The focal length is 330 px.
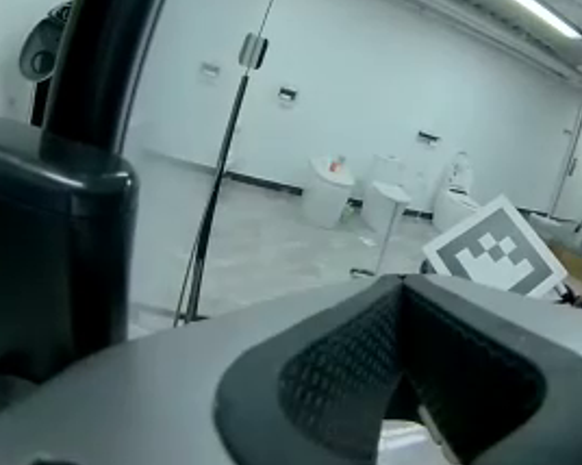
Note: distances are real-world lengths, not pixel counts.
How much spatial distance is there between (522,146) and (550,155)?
2.140 ft

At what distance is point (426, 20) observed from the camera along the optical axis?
9.693 feet

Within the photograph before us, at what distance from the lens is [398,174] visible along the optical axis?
3482 mm

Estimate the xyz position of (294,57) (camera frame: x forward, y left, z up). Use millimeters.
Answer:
(3091, 46, 1756)

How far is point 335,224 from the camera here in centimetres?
323.3

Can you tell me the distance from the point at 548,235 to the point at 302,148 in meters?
3.321

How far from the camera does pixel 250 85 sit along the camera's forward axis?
3.197 metres

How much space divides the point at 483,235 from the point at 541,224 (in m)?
4.965

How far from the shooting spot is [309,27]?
295.8 centimetres

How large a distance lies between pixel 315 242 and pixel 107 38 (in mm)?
2829

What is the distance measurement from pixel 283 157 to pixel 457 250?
11.375ft

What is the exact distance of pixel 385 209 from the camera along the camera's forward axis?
3.226 meters

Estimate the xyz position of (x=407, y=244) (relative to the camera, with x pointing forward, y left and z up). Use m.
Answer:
(3.305, -1.162, -0.162)

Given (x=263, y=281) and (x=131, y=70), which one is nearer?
(x=131, y=70)

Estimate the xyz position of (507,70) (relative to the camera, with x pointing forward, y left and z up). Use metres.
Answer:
(3.264, -2.777, 2.010)

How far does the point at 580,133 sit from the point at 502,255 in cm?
561.3

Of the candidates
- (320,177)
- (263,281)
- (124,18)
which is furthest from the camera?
(320,177)

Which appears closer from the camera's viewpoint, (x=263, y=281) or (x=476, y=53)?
(x=263, y=281)

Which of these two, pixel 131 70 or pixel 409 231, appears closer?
pixel 131 70

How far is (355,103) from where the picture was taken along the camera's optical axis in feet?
10.954

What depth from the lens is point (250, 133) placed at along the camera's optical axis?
11.186 ft

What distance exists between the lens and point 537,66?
3242mm

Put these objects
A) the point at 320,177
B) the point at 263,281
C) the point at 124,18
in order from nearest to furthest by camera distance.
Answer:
the point at 124,18 → the point at 263,281 → the point at 320,177
